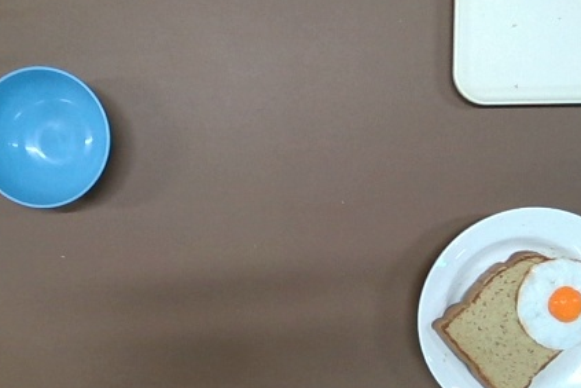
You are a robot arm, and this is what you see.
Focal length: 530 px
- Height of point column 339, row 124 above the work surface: 0 mm.
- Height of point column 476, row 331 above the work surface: 29 mm.
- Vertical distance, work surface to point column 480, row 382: 21 mm.
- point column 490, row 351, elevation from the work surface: 30 mm.
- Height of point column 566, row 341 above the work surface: 35 mm.
